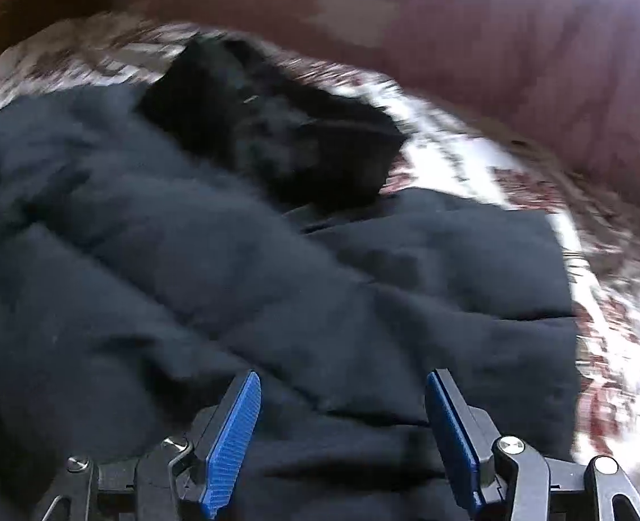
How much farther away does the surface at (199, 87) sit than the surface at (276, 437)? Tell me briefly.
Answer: Just about 15 centimetres.
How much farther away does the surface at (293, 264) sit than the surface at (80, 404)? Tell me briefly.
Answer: Just about 6 centimetres.
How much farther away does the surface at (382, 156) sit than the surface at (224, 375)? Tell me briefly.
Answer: Just about 16 centimetres.
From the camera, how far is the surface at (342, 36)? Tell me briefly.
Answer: Depth: 76 centimetres.
